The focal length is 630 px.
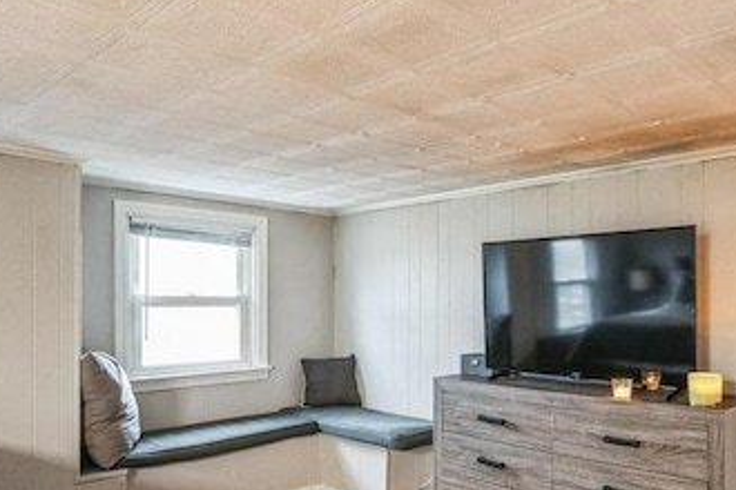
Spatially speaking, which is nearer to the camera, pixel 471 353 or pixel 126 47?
pixel 126 47

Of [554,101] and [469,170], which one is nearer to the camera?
[554,101]

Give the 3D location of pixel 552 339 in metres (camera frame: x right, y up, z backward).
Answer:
(1.02, -0.52, -3.33)

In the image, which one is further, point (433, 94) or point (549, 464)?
point (549, 464)

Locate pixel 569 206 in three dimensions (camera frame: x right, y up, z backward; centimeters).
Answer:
(118, 22, -356)

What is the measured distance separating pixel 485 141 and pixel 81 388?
2476 millimetres

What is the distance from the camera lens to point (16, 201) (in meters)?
3.40

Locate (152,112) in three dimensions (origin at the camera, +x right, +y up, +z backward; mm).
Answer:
(-816, 505, -2725)

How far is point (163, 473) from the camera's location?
3735mm

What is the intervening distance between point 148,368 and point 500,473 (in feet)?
7.82

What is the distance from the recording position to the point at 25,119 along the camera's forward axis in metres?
2.89

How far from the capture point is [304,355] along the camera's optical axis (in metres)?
4.99

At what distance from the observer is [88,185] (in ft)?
13.5

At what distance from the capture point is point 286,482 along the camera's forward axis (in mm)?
4211

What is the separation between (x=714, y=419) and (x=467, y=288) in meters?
1.98

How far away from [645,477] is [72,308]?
295cm

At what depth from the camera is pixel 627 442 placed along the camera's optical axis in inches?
103

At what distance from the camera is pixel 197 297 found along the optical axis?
453cm

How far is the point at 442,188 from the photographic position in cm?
411

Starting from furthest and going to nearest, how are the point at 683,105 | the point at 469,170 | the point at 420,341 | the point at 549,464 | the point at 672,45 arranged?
the point at 420,341 > the point at 469,170 > the point at 549,464 > the point at 683,105 > the point at 672,45

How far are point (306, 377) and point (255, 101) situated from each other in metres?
2.84

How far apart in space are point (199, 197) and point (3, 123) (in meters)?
1.58

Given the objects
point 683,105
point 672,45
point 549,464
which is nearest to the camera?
point 672,45
